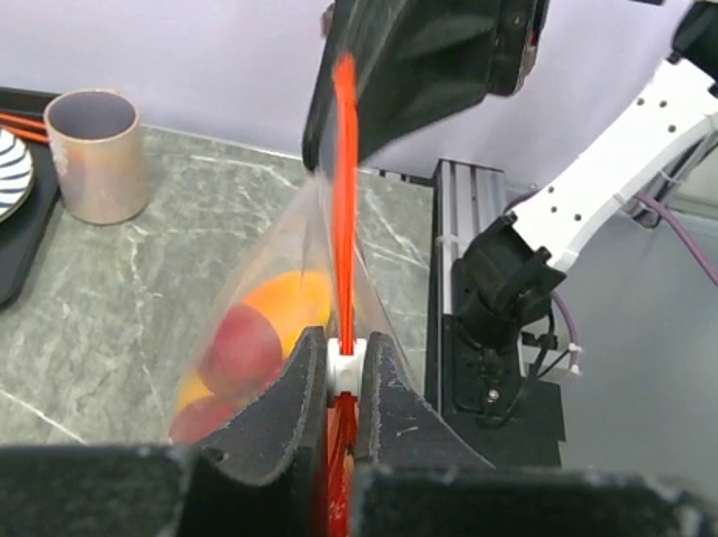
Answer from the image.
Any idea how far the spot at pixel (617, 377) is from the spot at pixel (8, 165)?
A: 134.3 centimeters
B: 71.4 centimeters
B: 71.4 centimeters
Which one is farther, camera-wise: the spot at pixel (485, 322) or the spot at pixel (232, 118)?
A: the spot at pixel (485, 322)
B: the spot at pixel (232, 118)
B: the spot at pixel (232, 118)
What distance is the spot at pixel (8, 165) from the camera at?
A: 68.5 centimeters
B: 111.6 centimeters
A: 68.5 centimeters
